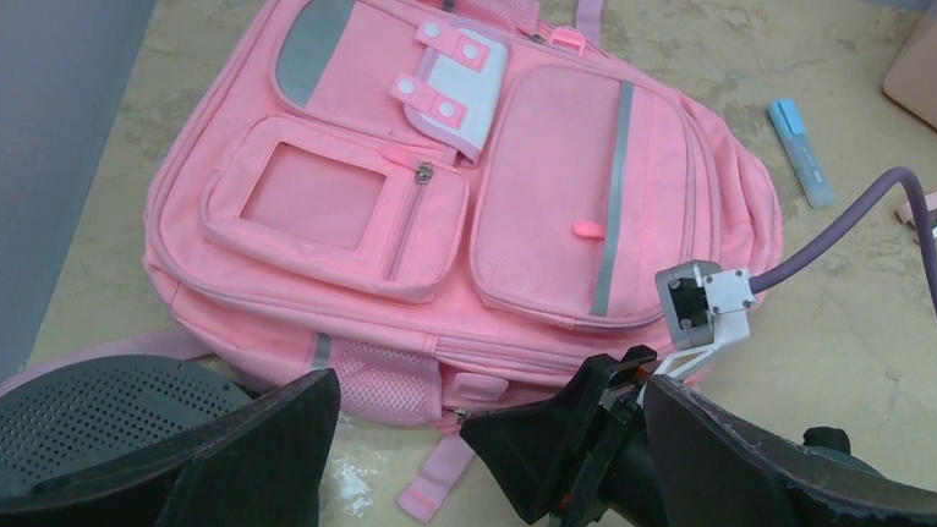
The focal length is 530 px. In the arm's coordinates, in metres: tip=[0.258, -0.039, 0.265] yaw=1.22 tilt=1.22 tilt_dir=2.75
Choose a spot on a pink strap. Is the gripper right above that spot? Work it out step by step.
Pink strap: at (425, 494)
Where the gripper would land: (458, 457)
Offset right in the picture: about -0.022 m
Offset up in the picture: about -0.026 m
Picture right, in the arm's axes = (cos(yaw), sin(yaw)) = (cos(1.22), sin(1.22)) = (0.344, 0.939)
Picture up, in the arm's axes = (-sin(yaw), cos(yaw)) = (-0.939, 0.344)
Move = offset right * picture right + offset up * picture up = -0.022 * (0.344, 0.939) + (-0.026) * (-0.939, 0.344) = (0.017, -0.030) m
New position = tip + move = (0.258, -0.039) + (0.017, -0.030) = (0.275, -0.069) m
Length of the move = sqrt(0.017^2 + (-0.030)^2) = 0.034 m
Lined up (within 0.02 m)? 0.034 >= 0.02, so no
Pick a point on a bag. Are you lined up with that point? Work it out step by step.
Bag: at (439, 182)
Where the gripper would land: (458, 457)
Offset right in the picture: about -0.025 m
Offset up in the picture: about 0.175 m
Picture right, in the arm's axes = (cos(yaw), sin(yaw)) = (cos(1.22), sin(1.22)) = (0.344, 0.939)
Picture up, in the arm's axes = (-sin(yaw), cos(yaw)) = (-0.939, 0.344)
Move = offset right * picture right + offset up * picture up = -0.025 * (0.344, 0.939) + 0.175 * (-0.939, 0.344) = (-0.173, 0.037) m
New position = tip + move = (0.258, -0.039) + (-0.173, 0.037) = (0.085, -0.002) m
Length of the move = sqrt((-0.173)^2 + 0.037^2) = 0.177 m
Lined up (within 0.02 m)? 0.177 >= 0.02, so no
